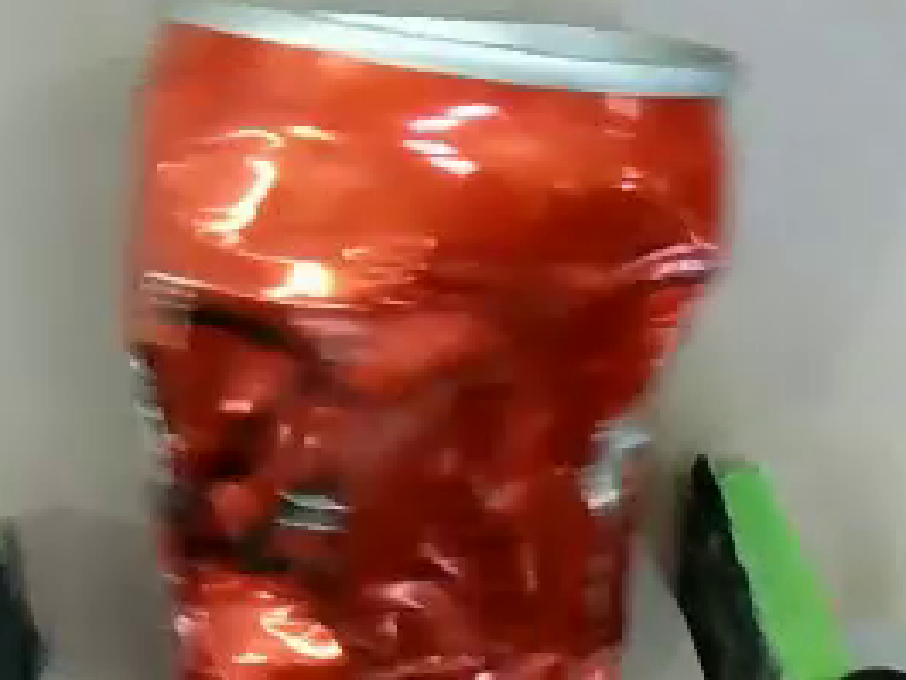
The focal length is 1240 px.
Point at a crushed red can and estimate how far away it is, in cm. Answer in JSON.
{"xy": [425, 240], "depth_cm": 9.2}
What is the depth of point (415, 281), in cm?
9.3
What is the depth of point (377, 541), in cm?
9.8
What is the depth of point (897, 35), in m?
0.131
